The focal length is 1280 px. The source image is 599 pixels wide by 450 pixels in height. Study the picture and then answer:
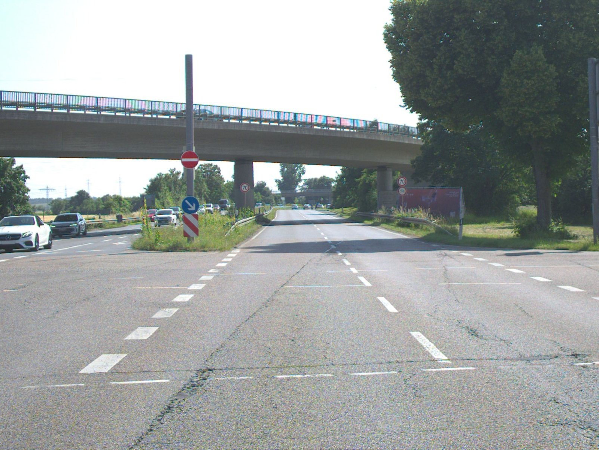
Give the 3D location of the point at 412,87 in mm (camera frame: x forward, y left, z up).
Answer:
(53326, -4694, 5667)

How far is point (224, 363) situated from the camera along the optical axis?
40.3 feet

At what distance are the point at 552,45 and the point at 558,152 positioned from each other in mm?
5724

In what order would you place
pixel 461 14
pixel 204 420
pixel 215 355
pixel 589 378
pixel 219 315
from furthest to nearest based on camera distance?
pixel 461 14 > pixel 219 315 > pixel 215 355 > pixel 589 378 > pixel 204 420

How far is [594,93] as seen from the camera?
49.6 metres

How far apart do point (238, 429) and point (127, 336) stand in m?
6.35

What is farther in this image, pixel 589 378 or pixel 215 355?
pixel 215 355

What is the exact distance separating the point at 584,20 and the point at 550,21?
1.45 meters

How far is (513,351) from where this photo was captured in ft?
43.8

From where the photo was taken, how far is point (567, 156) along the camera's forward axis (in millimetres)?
54559

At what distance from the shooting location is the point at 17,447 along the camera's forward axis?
8.14 metres

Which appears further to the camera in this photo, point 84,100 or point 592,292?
point 84,100

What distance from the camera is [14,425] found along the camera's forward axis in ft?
29.2

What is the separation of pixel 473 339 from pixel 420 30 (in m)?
38.6

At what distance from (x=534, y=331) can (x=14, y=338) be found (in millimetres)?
6099

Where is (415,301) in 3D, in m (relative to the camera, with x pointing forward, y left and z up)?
(20.08, -1.82, -1.19)

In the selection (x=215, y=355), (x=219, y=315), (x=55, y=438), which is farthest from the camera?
(x=219, y=315)

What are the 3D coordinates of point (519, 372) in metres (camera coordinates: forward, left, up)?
(11.59, -1.99, -1.32)

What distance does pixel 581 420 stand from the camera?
9076mm

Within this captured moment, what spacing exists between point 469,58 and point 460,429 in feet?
148

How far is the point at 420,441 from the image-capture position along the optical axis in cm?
827

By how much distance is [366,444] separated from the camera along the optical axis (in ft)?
27.0

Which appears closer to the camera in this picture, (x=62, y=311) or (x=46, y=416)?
(x=46, y=416)
